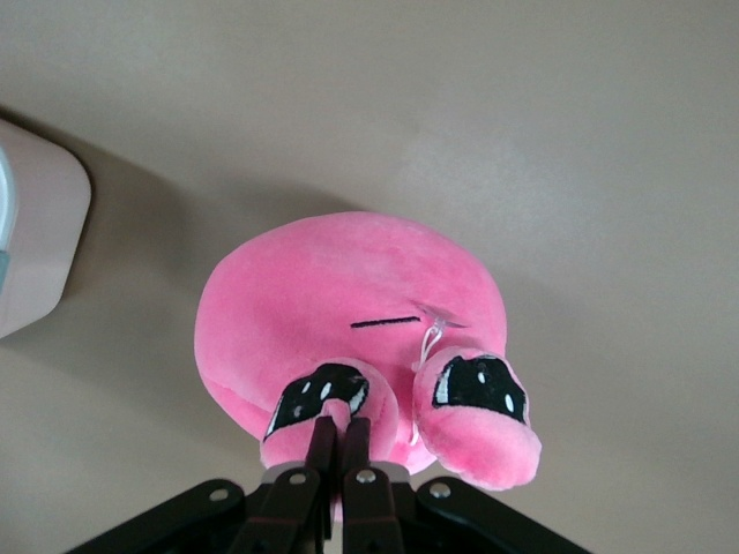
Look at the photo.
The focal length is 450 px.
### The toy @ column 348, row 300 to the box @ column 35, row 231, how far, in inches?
13 inches

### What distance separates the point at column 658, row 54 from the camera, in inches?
16 inches

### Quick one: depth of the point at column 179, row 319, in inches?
19 inches

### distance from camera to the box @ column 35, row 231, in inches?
15 inches

